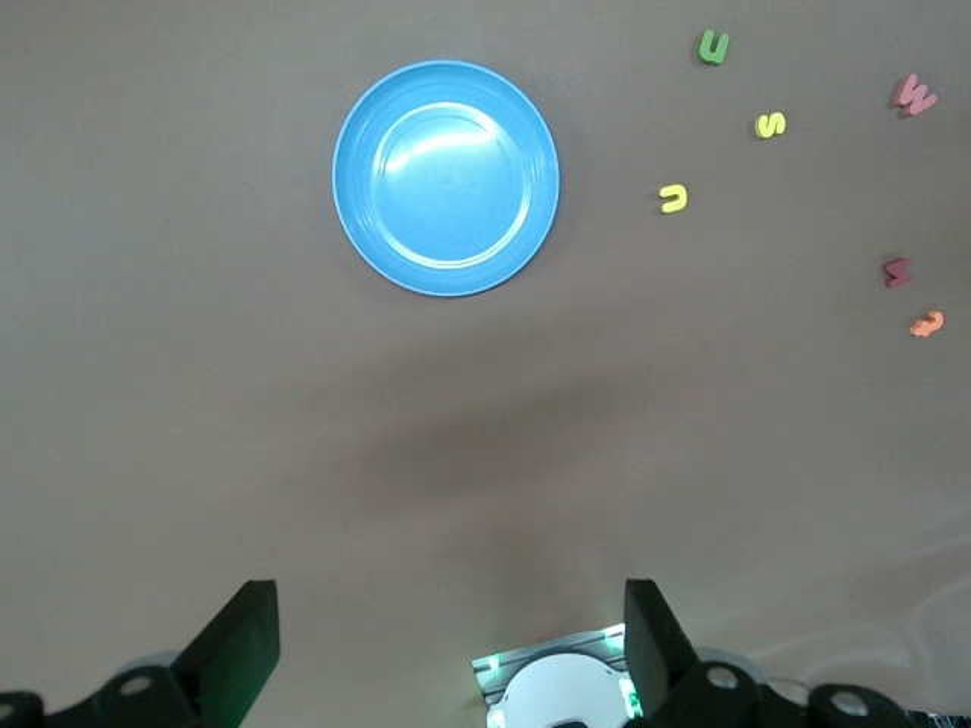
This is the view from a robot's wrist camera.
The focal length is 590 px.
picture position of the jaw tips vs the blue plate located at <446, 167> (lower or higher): lower
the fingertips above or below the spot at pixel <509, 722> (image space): above
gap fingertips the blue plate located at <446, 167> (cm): 44
